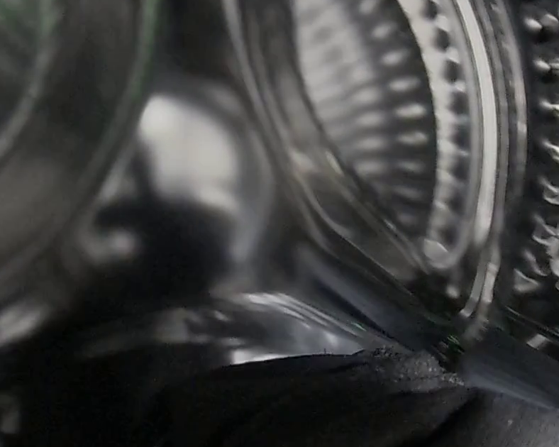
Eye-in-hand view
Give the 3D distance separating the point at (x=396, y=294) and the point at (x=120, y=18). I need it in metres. About 0.214 m apart.
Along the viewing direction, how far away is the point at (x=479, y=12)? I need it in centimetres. Its depth is about 23.0 cm.
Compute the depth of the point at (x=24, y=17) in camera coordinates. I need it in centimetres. The point at (x=24, y=17) sits about 11.4 cm away.
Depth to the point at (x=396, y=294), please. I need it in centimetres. About 23.4 cm from the camera.
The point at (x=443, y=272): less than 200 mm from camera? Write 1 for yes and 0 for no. 0
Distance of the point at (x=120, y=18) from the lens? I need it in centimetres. It's about 11.9 cm away.
